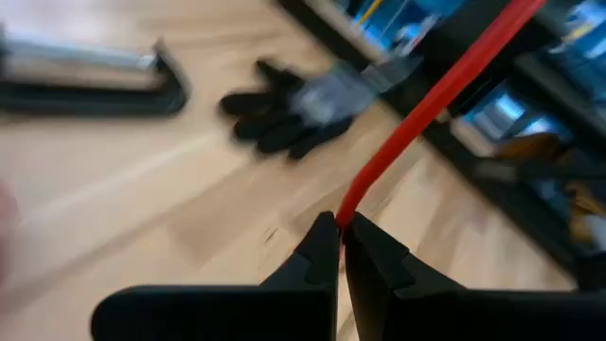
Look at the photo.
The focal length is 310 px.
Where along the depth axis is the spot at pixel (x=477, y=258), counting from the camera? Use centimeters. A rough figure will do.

37 cm

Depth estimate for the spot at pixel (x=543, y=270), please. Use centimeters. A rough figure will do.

43 cm

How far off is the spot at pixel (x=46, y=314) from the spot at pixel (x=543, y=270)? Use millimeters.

546 mm

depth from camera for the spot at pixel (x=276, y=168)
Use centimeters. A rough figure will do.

31 cm

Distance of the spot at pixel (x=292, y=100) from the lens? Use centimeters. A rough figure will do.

35 cm

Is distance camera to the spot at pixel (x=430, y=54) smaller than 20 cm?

nope

